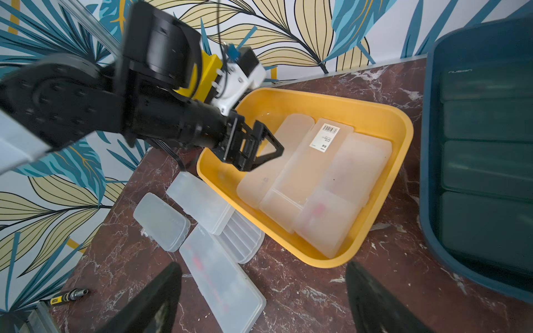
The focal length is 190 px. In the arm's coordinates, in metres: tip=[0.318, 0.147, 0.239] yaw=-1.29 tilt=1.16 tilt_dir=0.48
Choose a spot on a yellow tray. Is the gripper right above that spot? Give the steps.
Yellow tray: pixel (374, 119)
Spot straight below the gripper: (328, 300)
Gap right in the image ≈ 0.126 m
Gap up in the image ≈ 0.224 m
Image right, in the arm's axes = (cos(yaw), sin(yaw)) = (cos(-1.29), sin(-1.29)) = (0.277, -0.961)
Image up, in the arm's axes = (-sin(yaw), cos(yaw)) = (0.961, 0.277)
Move = gap right × image right + gap up × image up = 0.126 × (0.277, -0.961) + 0.224 × (0.961, 0.277) = (0.250, -0.059) m
New position = tip + move = (0.318, 0.147) + (0.250, -0.059) = (0.568, 0.088) m
Distance to move = √(0.250² + (-0.059)²) = 0.257 m
Lined up (within 0.02 m)? 0.257 ≥ 0.02, so no
